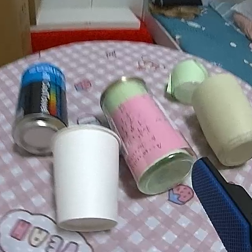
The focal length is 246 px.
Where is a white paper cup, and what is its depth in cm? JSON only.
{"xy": [86, 176], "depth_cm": 20.1}
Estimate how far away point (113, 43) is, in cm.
52.8
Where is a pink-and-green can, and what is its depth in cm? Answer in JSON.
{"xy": [146, 132], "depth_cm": 23.6}
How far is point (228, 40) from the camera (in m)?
1.268
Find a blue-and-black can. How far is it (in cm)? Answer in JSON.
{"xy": [40, 112], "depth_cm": 25.3}
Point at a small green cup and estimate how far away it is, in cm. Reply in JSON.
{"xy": [186, 80], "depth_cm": 34.3}
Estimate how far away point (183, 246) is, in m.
0.194
